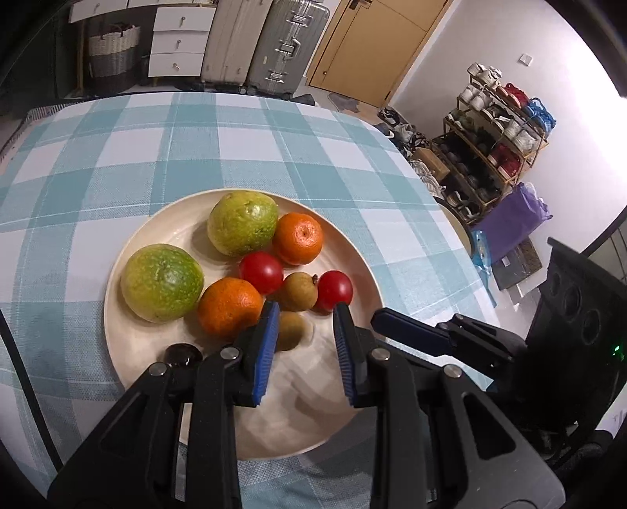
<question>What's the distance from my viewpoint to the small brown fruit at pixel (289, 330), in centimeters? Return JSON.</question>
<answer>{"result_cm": 14.2}</answer>
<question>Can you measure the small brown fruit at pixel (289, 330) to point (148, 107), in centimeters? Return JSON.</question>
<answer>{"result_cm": 35.6}</answer>
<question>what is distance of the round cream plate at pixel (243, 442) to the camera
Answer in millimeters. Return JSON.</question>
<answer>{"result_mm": 102}</answer>
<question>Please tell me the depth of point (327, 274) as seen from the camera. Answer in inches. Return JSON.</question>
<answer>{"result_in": 7.0}</answer>
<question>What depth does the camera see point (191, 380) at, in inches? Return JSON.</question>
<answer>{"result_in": 2.6}</answer>
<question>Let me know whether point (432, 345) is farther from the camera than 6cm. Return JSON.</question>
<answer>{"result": true}</answer>
